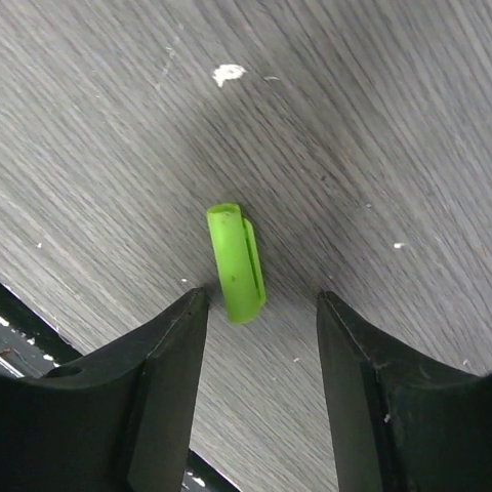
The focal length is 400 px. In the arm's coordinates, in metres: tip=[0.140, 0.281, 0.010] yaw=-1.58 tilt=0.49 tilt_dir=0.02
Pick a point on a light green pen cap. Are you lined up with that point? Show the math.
Light green pen cap: pixel (233, 231)
Spot straight below the gripper: (261, 298)
Gap right in the image ~ -0.008 m
Gap up in the image ~ 0.030 m
Image right, in the arm's axes = (cos(yaw), sin(yaw)) = (cos(-1.58), sin(-1.58)) = (-0.009, -1.000)
Image up, in the arm's axes = (-sin(yaw), cos(yaw)) = (1.000, -0.009)
Move = gap right * image right + gap up * image up = -0.008 * (-0.009, -1.000) + 0.030 * (1.000, -0.009) = (0.030, 0.008) m
Target = tip + move = (0.140, 0.281) + (0.030, 0.008) = (0.170, 0.289) m
Distance to move = sqrt(0.030**2 + 0.008**2) = 0.031 m
Lined up (within 0.02 m)? 0.031 >= 0.02, so no
